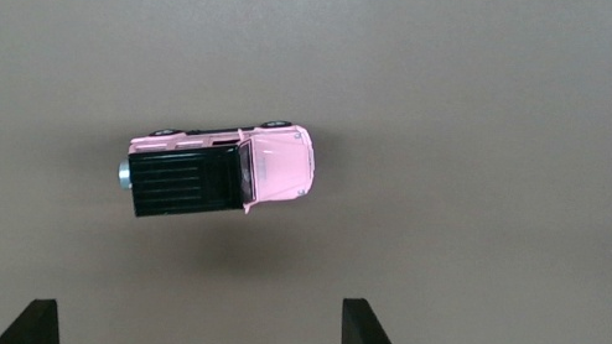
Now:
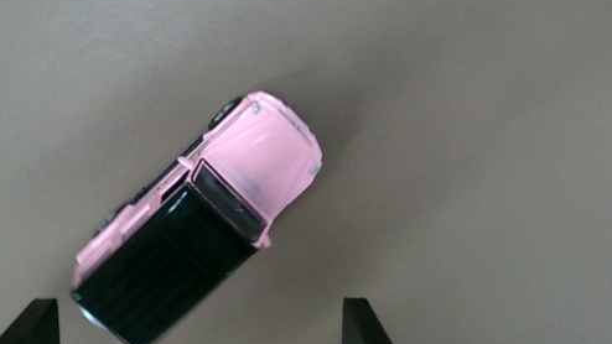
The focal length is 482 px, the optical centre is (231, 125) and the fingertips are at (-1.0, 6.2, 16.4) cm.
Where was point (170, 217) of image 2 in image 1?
[214, 155]
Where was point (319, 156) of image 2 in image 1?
[308, 187]
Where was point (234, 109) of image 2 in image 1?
[284, 127]
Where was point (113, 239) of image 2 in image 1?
[168, 143]
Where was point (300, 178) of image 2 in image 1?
[289, 191]
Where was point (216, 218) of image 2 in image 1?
[236, 175]
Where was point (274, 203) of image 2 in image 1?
[265, 193]
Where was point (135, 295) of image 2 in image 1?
[161, 182]
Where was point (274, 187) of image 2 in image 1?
[272, 184]
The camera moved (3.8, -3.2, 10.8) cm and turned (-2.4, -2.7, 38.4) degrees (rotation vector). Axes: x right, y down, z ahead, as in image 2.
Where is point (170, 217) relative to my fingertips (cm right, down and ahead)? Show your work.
In image 1: (214, 155)
Lens distortion: small
Corrected for the turn = (214, 155) rotated by (2.4, 2.7, -38.4) degrees = (251, 133)
Parallax in y = 133 - 217 = -84 px
Pixels from centre = 133 - 125 = 8 px
Depth = (focal length · move down - pixels from centre · move ahead) / parallax = (482 · (-3.2) - 8 · 10.8) / (-84) = (-1542.4 - 86.4) / (-84) = -1628.8 / (-84) = 19.4 cm
Right of the camera = (x - centre x) · depth / focal length = (170 - 231) · 19.4 / 482 = -2.5 cm
Down from the camera = (y - centre y) · depth / focal length = (217 - 125) · 19.4 / 482 = 3.7 cm
Offset = (right, down, depth) - fingertips = (-2.5, 3.7, 19.4) - (-1.0, 6.2, 16.4) = (-1.5, -2.5, 3.0) cm
If I closed now, would that point be between the fingertips? no
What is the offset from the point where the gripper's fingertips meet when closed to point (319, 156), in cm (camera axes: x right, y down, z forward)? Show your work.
In image 1: (308, 187)
Lens distortion: small
Corrected for the turn = (308, 187) rotated by (2.4, 2.7, -38.4) degrees = (345, 100)
Parallax in y = 100 - 156 = -56 px
Pixels from centre = 100 - 125 = -25 px
Depth = (focal length · move down - pixels from centre · move ahead) / parallax = (482 · (-3.2) - (-25) · 10.8) / (-56) = (-1542.4 - (-270)) / (-56) = -1272.4 / (-56) = 22.7 cm
Right of the camera = (x - centre x) · depth / focal length = (319 - 231) · 22.7 / 482 = 4.1 cm
Down from the camera = (y - centre y) · depth / focal length = (156 - 125) · 22.7 / 482 = 1.5 cm
Offset = (right, down, depth) - fingertips = (4.1, 1.5, 22.7) - (-1.0, 6.2, 16.4) = (5.1, -4.7, 6.3) cm
If I closed now, would that point be between the fingertips? no
